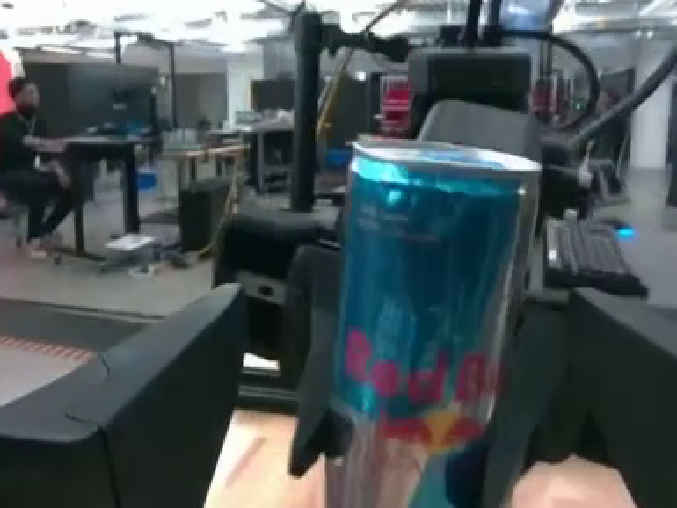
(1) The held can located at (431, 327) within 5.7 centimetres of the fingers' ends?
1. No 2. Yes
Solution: 2
